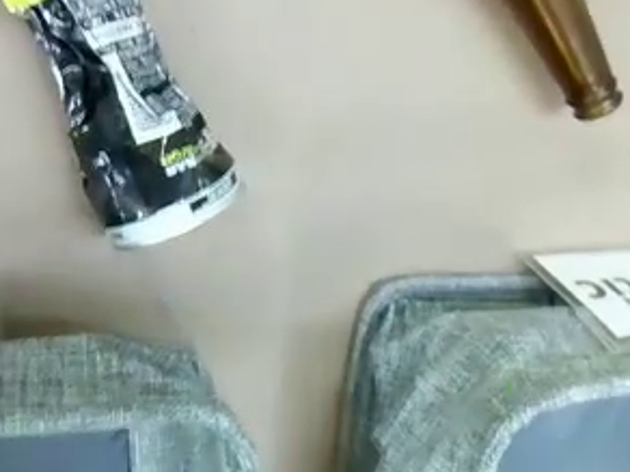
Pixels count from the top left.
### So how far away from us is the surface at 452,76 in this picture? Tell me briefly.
The surface at 452,76 appears at a camera distance of 0.351 metres.

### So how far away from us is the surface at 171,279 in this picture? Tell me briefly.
The surface at 171,279 appears at a camera distance of 0.320 metres.

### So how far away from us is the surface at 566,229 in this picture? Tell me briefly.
The surface at 566,229 appears at a camera distance of 0.384 metres.

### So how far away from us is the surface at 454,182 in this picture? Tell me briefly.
The surface at 454,182 appears at a camera distance of 0.359 metres.

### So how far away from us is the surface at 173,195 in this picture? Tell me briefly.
The surface at 173,195 appears at a camera distance of 0.260 metres.

